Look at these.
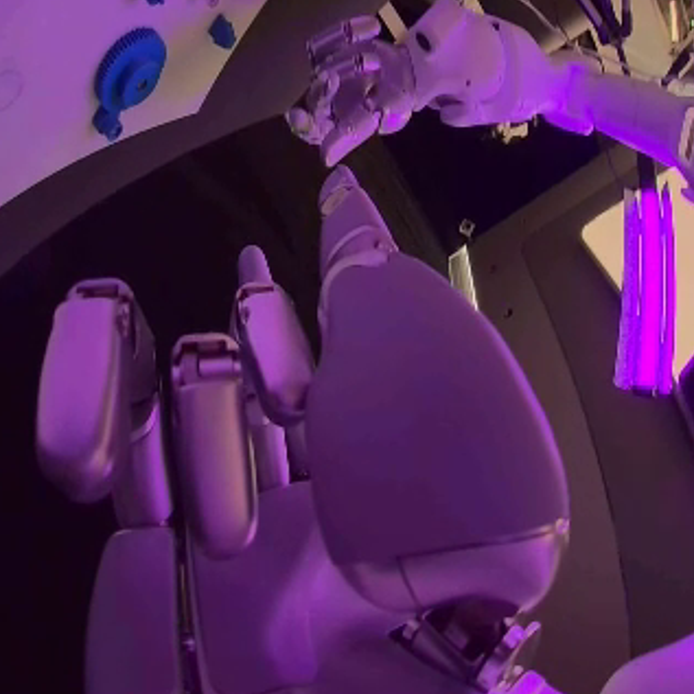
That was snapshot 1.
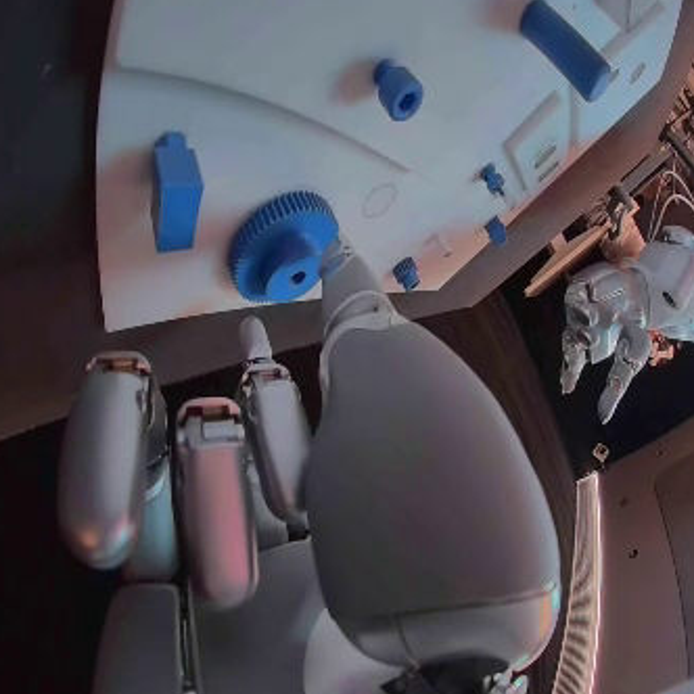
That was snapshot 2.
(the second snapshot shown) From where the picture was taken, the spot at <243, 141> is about 90 mm away.
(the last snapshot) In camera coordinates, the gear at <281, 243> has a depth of 127 mm.
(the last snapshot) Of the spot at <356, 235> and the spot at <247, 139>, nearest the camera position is the spot at <247, 139>.
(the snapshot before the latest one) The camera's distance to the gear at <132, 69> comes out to 135 mm.
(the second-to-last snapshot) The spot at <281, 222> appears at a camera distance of 906 mm.
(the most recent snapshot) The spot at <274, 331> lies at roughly 246 mm from the camera.
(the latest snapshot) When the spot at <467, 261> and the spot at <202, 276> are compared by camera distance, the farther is the spot at <467, 261>.
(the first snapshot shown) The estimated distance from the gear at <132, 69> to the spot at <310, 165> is 1154 mm.
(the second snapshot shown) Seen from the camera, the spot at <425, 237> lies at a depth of 237 mm.
